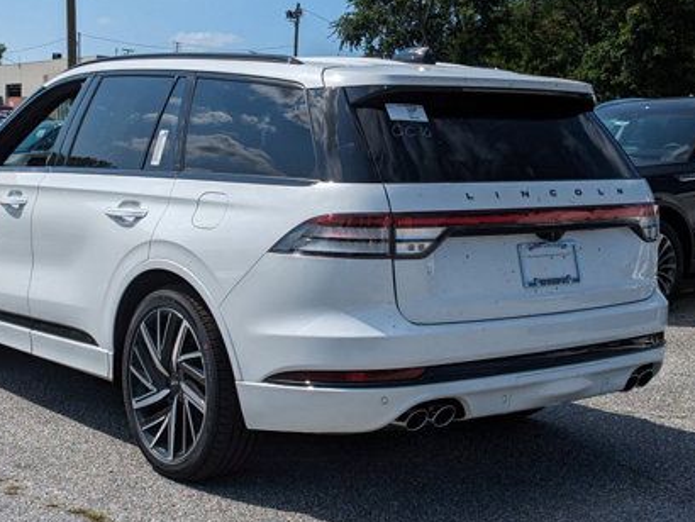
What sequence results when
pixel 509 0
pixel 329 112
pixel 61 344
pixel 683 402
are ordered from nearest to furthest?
1. pixel 329 112
2. pixel 61 344
3. pixel 683 402
4. pixel 509 0

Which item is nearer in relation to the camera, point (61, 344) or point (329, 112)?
point (329, 112)

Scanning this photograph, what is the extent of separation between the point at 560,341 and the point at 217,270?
1.38m

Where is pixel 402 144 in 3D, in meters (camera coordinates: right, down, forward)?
(0.21, -0.44, 4.11)

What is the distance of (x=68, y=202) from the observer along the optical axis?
5160 millimetres

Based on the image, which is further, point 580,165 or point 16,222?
point 16,222

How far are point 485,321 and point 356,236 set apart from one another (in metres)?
0.62

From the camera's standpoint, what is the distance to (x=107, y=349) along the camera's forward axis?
4900 millimetres

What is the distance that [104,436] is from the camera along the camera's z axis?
5231 mm

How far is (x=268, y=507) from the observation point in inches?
171

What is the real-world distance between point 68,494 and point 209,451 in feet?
1.98

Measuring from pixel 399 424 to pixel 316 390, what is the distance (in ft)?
1.10

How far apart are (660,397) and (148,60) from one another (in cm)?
343

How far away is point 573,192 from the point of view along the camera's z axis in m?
4.48

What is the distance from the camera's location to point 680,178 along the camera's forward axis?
935cm

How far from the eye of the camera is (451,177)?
4139 millimetres

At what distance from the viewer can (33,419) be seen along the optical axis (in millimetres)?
5491

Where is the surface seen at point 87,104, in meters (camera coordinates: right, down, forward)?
(-1.33, -0.80, 5.45)

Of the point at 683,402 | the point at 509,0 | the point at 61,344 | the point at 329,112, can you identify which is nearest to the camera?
the point at 329,112

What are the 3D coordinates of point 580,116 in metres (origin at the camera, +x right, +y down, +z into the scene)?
(1.02, -0.64, 4.80)

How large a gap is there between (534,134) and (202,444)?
1.86 m

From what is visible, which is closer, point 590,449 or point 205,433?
point 205,433

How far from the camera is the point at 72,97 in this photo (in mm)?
5671
